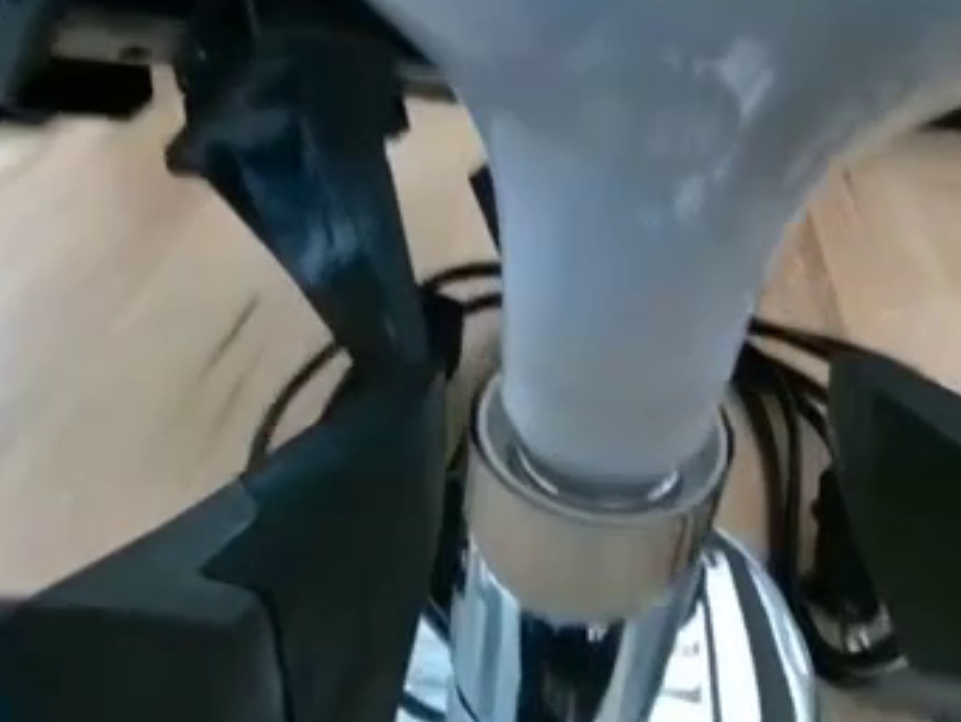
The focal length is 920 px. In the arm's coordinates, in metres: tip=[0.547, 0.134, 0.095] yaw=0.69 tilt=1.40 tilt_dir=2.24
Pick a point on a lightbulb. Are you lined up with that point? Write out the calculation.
Lightbulb: pixel (728, 32)
Where the gripper would land, going straight down: (590, 712)
Gap right in the image ≈ -0.005 m, ignoring height (the point only appears right of the landing spot because of the viewpoint)
Gap up in the image ≈ -0.027 m, ignoring height (the point only appears above the landing spot because of the viewpoint)
Image right, in the arm's axes = (cos(yaw), sin(yaw)) = (cos(0.69), sin(0.69)) = (0.771, 0.637)
Image up, in the arm's axes = (-sin(yaw), cos(yaw)) = (-0.637, 0.771)
Move = gap right * image right + gap up * image up = -0.005 * (0.771, 0.637) + (-0.027) * (-0.637, 0.771) = (0.013, -0.024) m
Goal = tip + move = (0.547, 0.134) + (0.013, -0.024) = (0.560, 0.110) m
Length of the move = sqrt(0.013^2 + (-0.024)^2) = 0.027 m
Lined up (within 0.02 m)? 0.027 >= 0.02, so no
